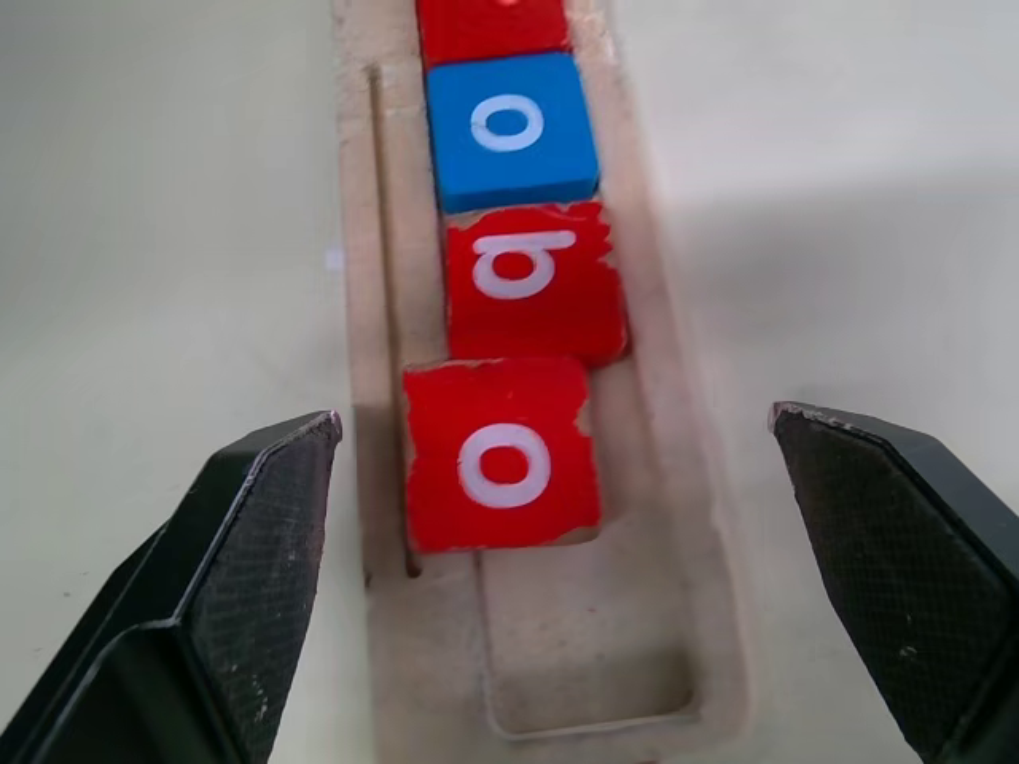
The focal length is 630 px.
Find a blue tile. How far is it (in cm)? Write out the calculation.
Location: (511, 126)
Endpoints: (432, 139), (590, 124)
Apparent size = √((590 - 432)² + (139 - 124)²) = 159 px
Actual size ≈ 3.2 cm
Depth = focal length · actual size / apparent size = 630 · 3.2 / 159 = 12.7 cm
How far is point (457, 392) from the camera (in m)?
0.107
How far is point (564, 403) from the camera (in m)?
0.105
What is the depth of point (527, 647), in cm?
10.4
